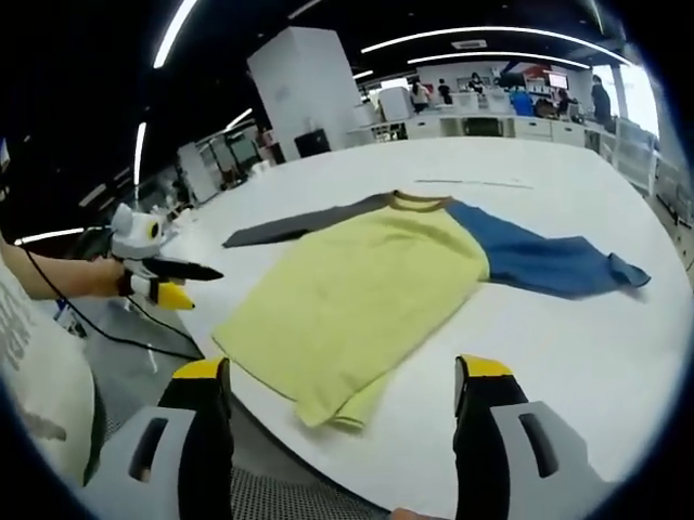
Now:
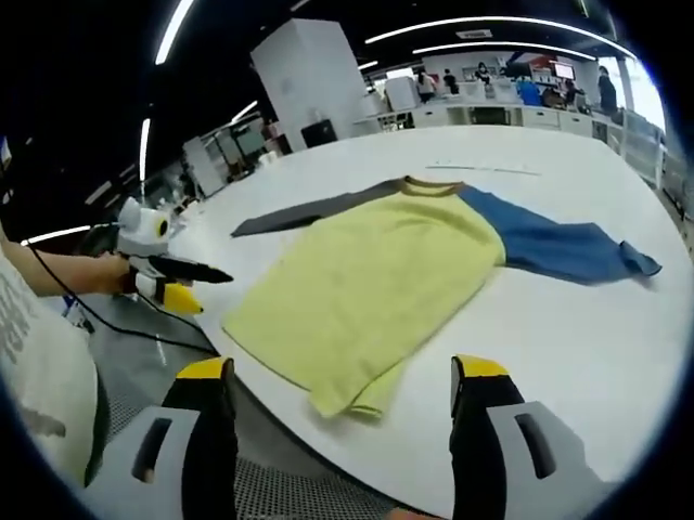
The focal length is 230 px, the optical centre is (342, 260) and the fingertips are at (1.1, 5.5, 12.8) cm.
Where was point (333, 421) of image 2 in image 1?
[317, 431]
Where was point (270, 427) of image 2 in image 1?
[259, 435]
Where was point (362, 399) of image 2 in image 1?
[345, 410]
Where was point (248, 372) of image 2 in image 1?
[237, 381]
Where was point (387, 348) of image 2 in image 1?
[371, 361]
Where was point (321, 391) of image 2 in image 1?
[306, 402]
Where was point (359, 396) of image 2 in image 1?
[342, 408]
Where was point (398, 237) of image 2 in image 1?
[385, 252]
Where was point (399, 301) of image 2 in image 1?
[383, 315]
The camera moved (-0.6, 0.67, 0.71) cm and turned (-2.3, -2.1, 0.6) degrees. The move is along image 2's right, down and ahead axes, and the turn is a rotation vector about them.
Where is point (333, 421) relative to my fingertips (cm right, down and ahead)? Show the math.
Same point in image 1: (317, 431)
Lens distortion: too large to triangulate
Estimated depth ≈ 15.8 cm
Right of the camera ≈ -0.7 cm
Down from the camera ≈ 13.5 cm
From the fingertips = (right, down, depth) - fingertips = (-0.7, 13.5, 15.8) - (1.1, 5.5, 12.8) = (-1.8, 8.0, 3.0) cm
Between the fingers? no
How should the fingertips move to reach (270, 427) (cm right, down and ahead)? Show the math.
Same point in image 1: (259, 435)
Lens distortion: too large to triangulate
Estimated depth ≈ 16.7 cm
Right of the camera ≈ -6.7 cm
Down from the camera ≈ 15.7 cm
From the fingertips = (right, down, depth) - fingertips = (-6.7, 15.7, 16.7) - (1.1, 5.5, 12.8) = (-7.8, 10.2, 3.9) cm
Between the fingers? no
